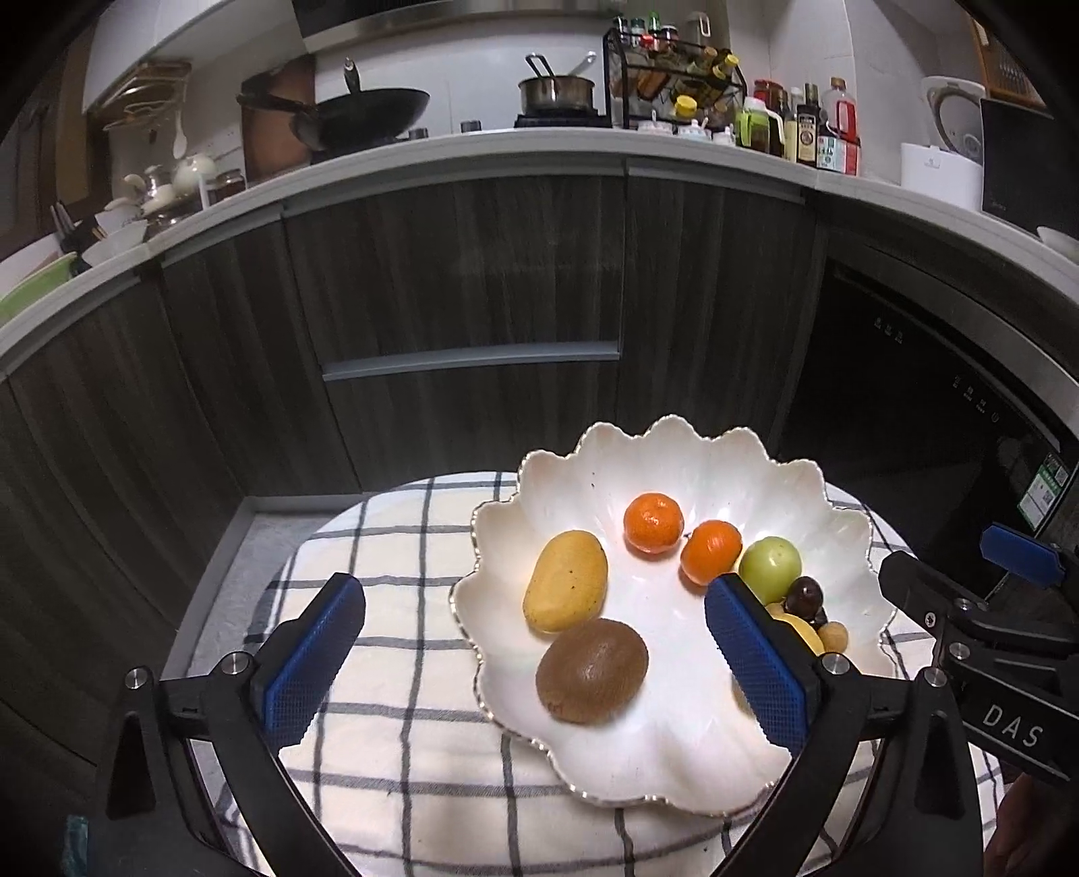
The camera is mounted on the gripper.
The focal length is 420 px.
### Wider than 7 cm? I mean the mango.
No

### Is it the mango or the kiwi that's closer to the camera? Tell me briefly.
Between the mango and the kiwi, the lens is nearest to the kiwi.

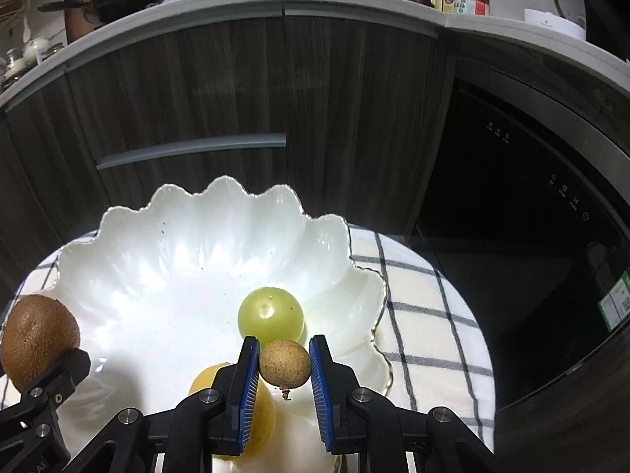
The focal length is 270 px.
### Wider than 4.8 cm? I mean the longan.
No

